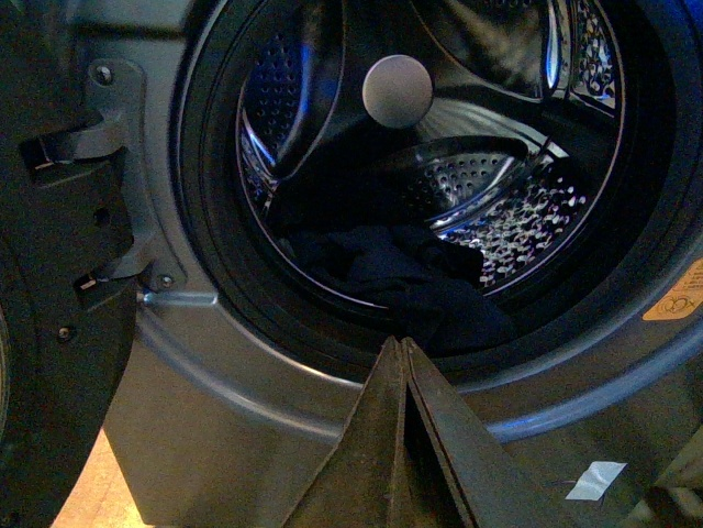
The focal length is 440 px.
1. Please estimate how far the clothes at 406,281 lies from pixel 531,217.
roughly 0.361 meters
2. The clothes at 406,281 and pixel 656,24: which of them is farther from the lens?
the clothes at 406,281
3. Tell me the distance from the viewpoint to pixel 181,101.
roughly 0.259 meters
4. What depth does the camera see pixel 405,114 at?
roughly 0.698 meters
